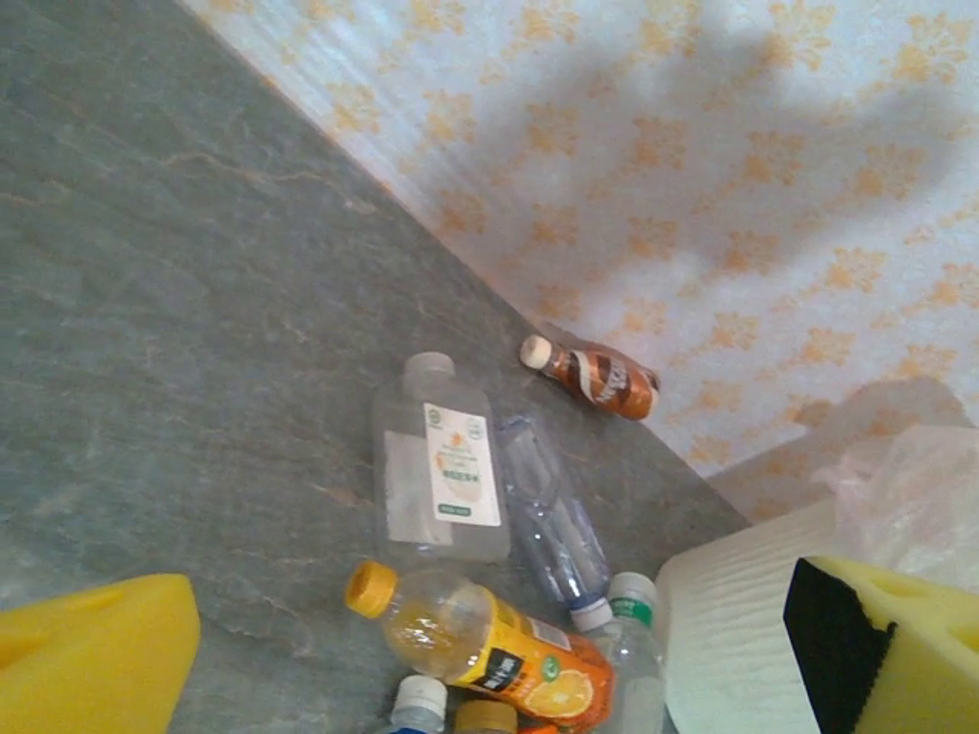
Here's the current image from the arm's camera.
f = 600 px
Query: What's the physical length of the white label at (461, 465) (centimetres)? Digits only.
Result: 8.4
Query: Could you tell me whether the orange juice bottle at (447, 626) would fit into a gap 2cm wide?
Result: No.
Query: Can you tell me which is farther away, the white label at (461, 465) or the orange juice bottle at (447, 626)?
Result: white label
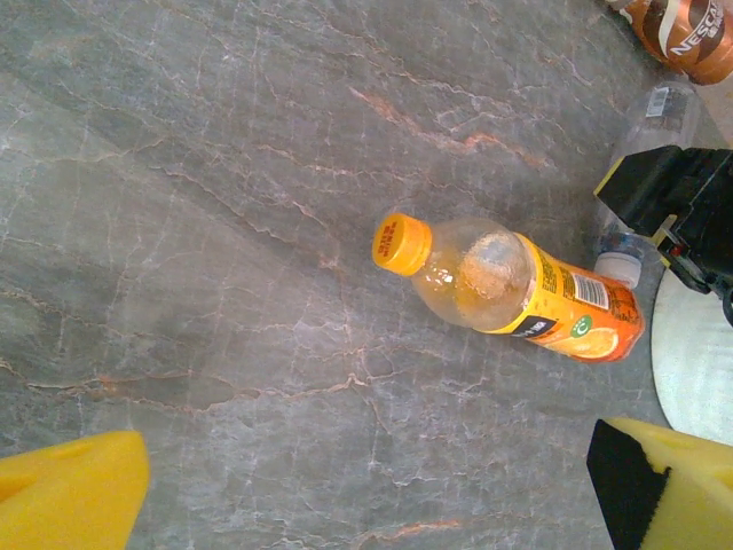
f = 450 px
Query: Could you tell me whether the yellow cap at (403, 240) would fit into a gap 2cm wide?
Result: No.
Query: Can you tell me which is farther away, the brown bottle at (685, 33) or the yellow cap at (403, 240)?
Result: brown bottle
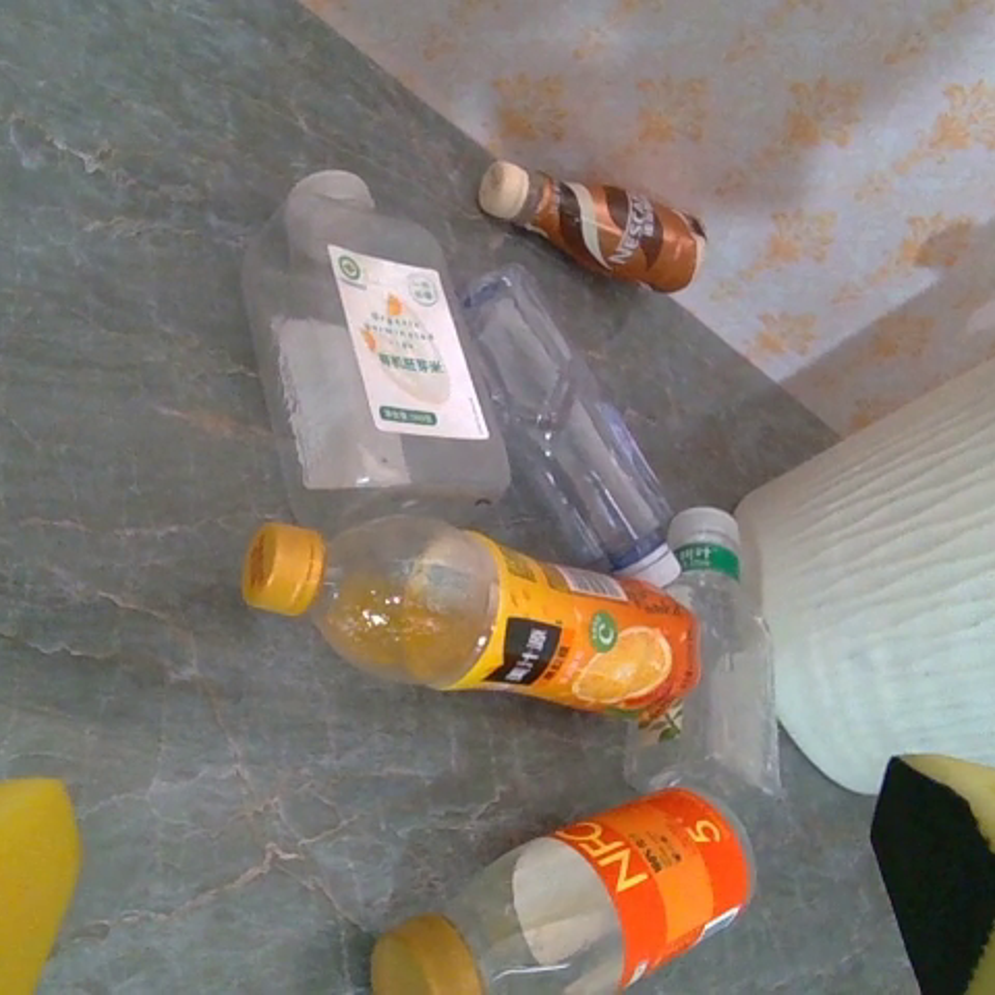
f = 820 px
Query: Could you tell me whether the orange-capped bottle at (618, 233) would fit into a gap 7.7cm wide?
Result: Yes.
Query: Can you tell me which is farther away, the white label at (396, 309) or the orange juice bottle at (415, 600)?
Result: white label
